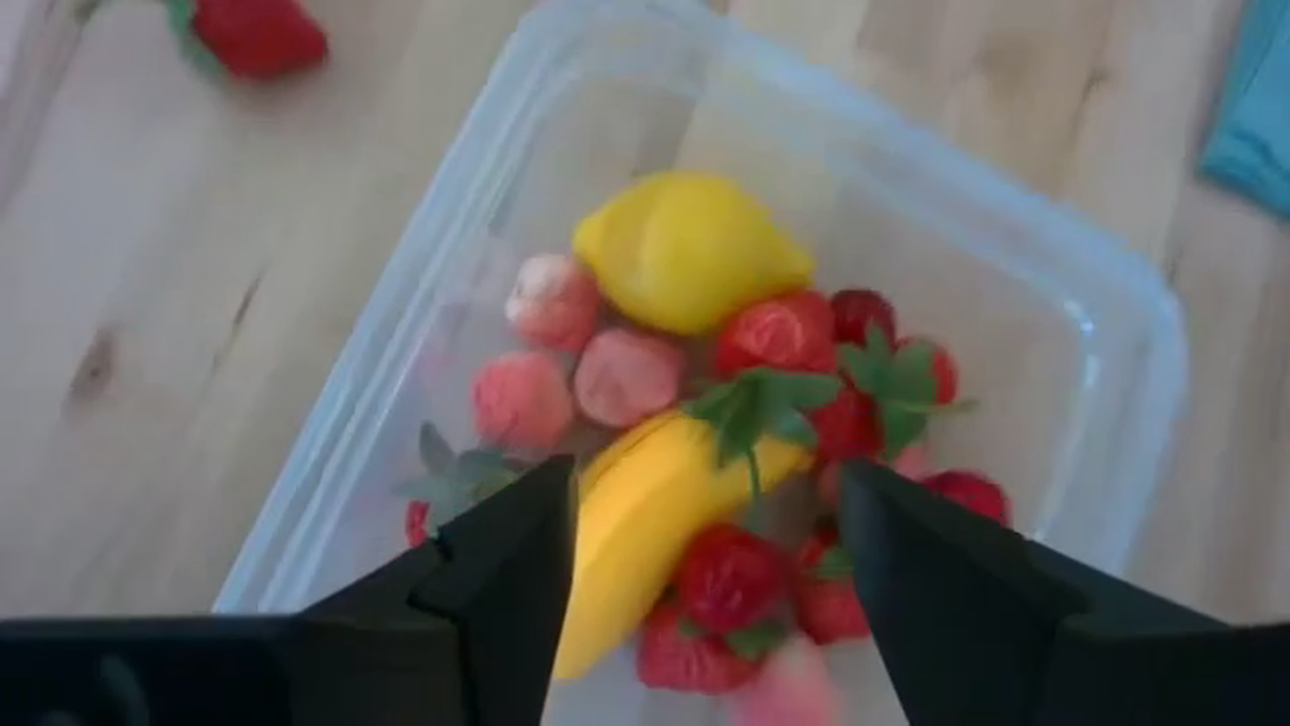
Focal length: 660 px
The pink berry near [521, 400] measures 2.5 centimeters across.
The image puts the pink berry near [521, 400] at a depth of 16.7 centimeters.
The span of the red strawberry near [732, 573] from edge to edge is 2.6 centimeters.
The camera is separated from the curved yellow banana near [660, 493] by 16.1 centimeters.
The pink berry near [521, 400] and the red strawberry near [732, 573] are 6.8 centimeters apart.
